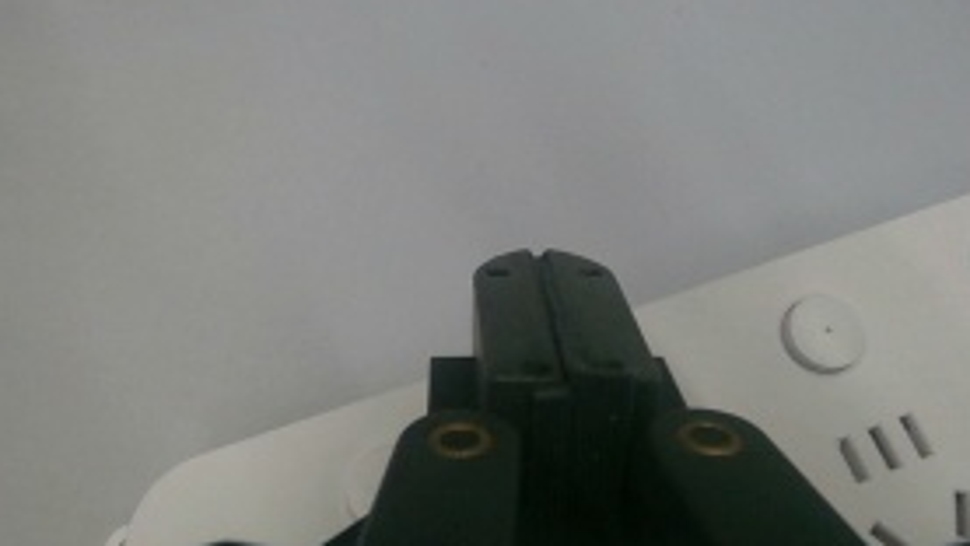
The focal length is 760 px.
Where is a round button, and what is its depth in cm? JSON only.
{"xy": [824, 337], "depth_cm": 13.6}
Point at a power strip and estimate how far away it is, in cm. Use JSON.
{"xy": [947, 351], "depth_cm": 13.6}
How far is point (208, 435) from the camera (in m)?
0.16
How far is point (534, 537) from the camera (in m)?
0.08
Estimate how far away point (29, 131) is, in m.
0.19
